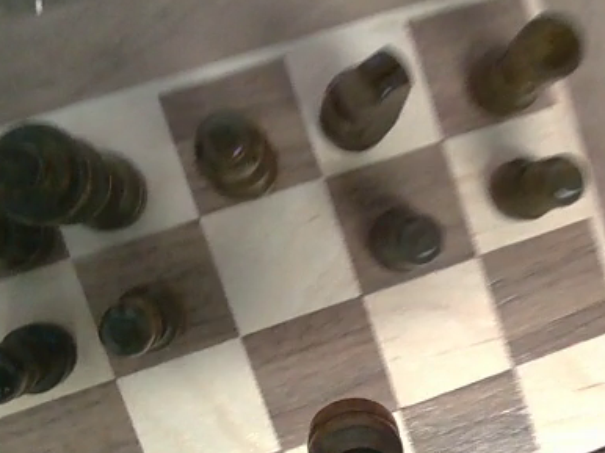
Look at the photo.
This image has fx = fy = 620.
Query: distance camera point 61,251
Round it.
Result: Estimated at 15 centimetres.
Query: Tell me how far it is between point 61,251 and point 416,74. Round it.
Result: ~9 centimetres
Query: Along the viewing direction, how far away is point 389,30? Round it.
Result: Point 389,30 sits about 15 centimetres away.
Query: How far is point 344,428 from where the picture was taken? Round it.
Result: Approximately 9 centimetres.
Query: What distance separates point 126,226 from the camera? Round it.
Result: 15 centimetres.
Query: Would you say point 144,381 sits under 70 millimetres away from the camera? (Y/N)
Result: N
